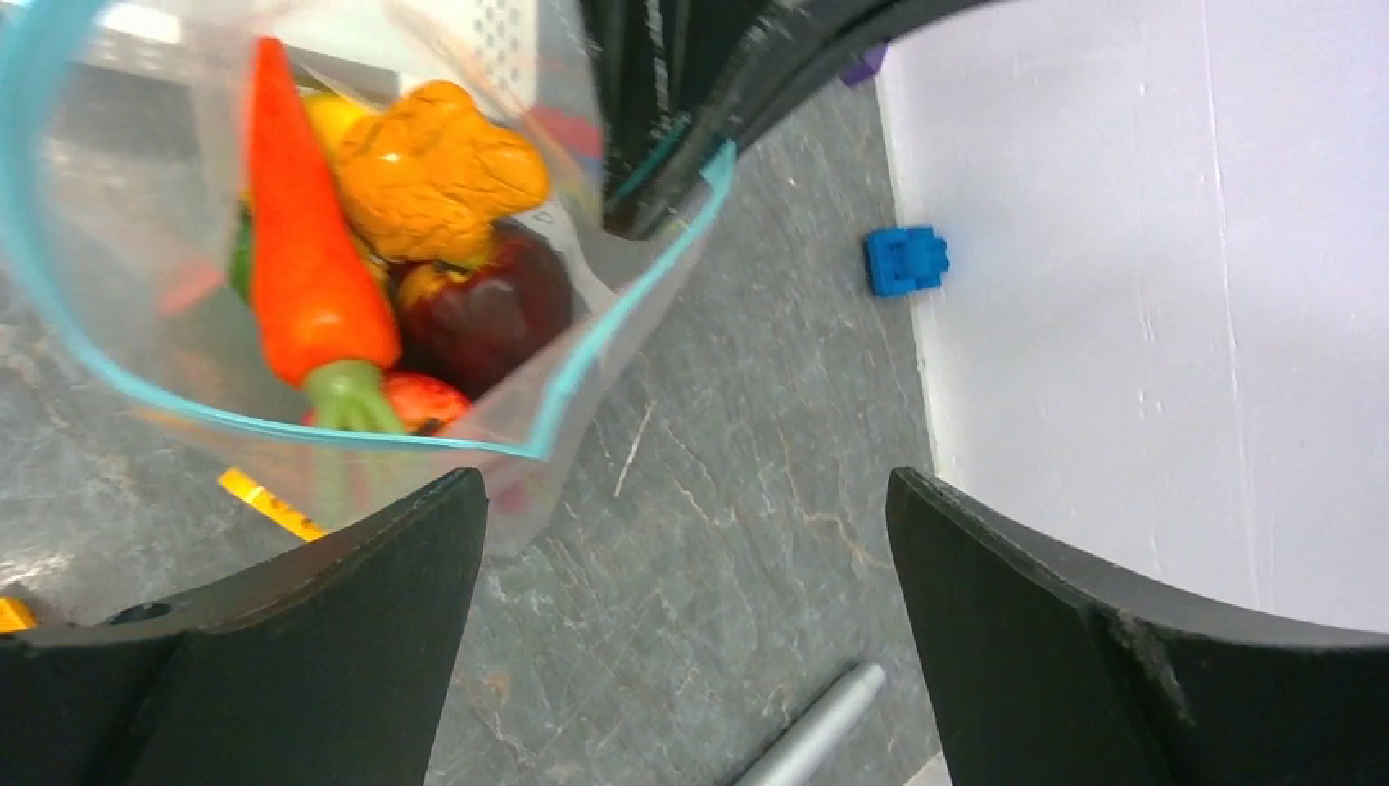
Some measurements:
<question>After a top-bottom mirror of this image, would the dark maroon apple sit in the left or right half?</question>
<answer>Left.</answer>
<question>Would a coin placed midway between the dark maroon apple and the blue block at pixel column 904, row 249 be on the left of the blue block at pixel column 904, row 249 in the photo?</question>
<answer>Yes.</answer>
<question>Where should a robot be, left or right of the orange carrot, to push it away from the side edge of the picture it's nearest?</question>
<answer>Left.</answer>
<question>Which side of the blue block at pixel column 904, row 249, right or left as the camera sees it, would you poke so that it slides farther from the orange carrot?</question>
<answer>Left.</answer>
